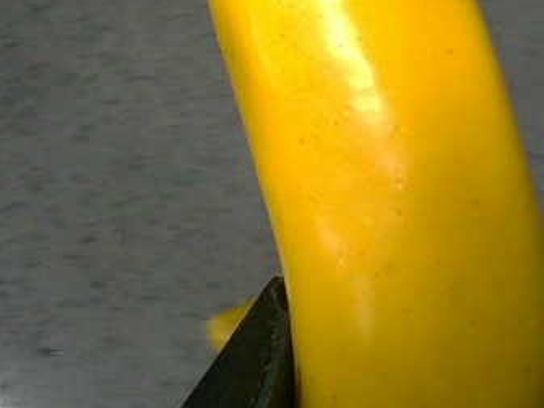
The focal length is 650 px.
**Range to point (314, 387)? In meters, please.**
0.076 meters.

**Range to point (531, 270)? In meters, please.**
0.074 meters.

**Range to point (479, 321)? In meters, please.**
0.070 meters.

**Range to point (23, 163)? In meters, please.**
0.231 meters.

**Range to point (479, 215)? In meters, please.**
0.071 meters.

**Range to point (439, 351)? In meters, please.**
0.069 meters.

